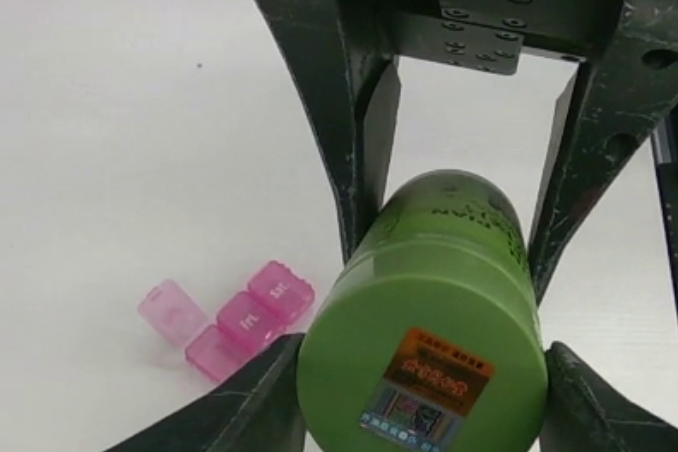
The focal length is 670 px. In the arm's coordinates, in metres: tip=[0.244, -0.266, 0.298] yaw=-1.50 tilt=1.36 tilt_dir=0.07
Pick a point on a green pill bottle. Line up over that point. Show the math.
Green pill bottle: pixel (420, 362)
Where the gripper would land: (420, 359)
Error right in the picture ≈ -0.001 m
Error up in the picture ≈ -0.008 m
Picture right, in the arm's axes = (cos(yaw), sin(yaw)) = (cos(-1.50), sin(-1.50)) = (0.071, -0.997)
Picture up, in the arm's axes = (-sin(yaw), cos(yaw)) = (0.997, 0.071)
Move = error right × picture right + error up × picture up = -0.001 × (0.071, -0.997) + (-0.008) × (0.997, 0.071) = (-0.008, 0.000) m
Goal = tip + move = (0.244, -0.266) + (-0.008, 0.000) = (0.236, -0.266) m
Distance to move = √((-0.008)² + 0.000²) = 0.008 m
Lined up before the move (within 0.02 m)? 0.008 < 0.02, so yes
